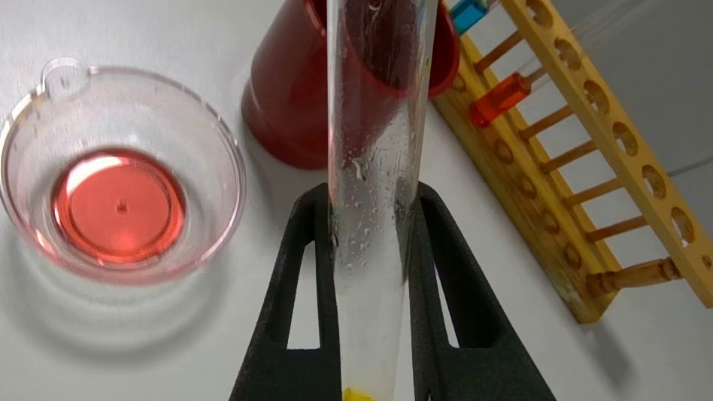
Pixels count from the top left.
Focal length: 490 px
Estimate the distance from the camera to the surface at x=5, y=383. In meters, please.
0.165
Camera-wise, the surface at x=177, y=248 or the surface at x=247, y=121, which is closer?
surface at x=177, y=248
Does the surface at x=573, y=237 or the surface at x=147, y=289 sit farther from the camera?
surface at x=573, y=237
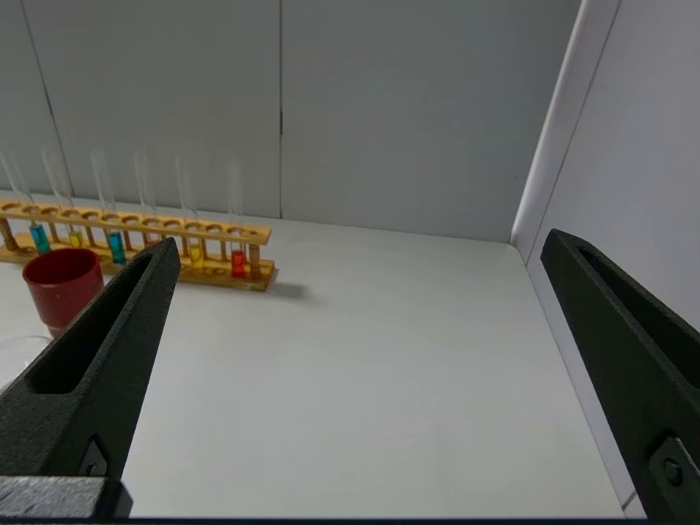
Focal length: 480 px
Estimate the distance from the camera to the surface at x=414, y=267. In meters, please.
0.753
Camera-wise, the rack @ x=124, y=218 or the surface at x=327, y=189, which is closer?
rack @ x=124, y=218
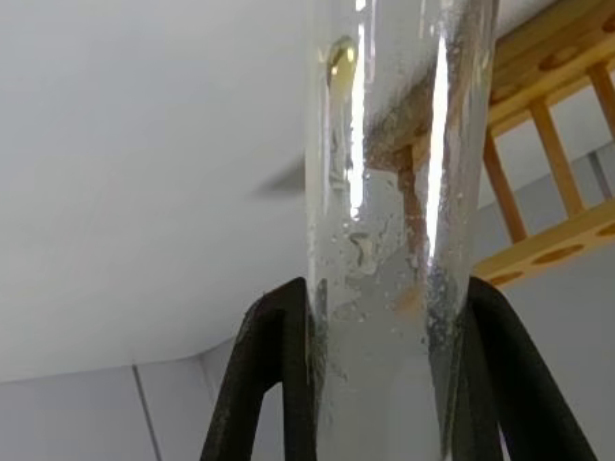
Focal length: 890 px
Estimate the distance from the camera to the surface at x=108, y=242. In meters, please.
0.455
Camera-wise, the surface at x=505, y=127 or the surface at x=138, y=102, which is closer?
surface at x=138, y=102
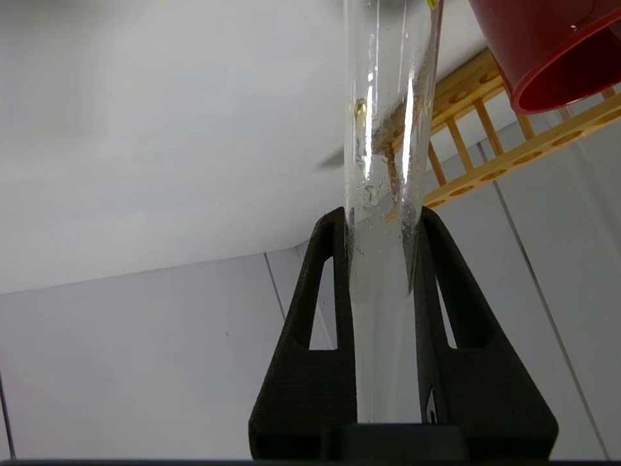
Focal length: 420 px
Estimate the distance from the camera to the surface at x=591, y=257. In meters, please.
0.450
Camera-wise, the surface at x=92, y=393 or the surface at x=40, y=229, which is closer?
surface at x=40, y=229
